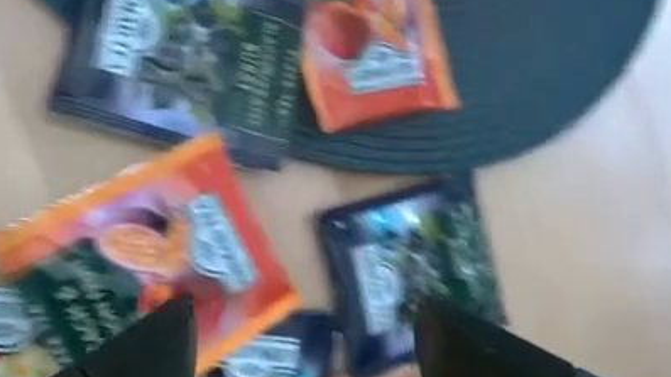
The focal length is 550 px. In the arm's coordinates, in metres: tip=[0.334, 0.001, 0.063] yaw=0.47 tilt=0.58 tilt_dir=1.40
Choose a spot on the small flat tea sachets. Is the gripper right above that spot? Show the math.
Small flat tea sachets: pixel (213, 296)
Spot straight below the gripper: (214, 315)
Gap right in the image: about 0.000 m
Gap up in the image: about 0.007 m
Image right, in the arm's axes = (cos(yaw), sin(yaw)) = (cos(0.47), sin(0.47)) = (0.892, 0.453)
Image up, in the arm's axes = (-sin(yaw), cos(yaw)) = (-0.453, 0.892)
Move = gap right * image right + gap up * image up = 0.000 * (0.892, 0.453) + 0.007 * (-0.453, 0.892) = (-0.003, 0.006) m
Target = tip + move = (0.334, 0.001) + (-0.003, 0.006) = (0.331, 0.007) m
Length of the move = sqrt((-0.003)^2 + 0.006^2) = 0.007 m
Lined up (within 0.02 m)? 0.007 < 0.02, so yes
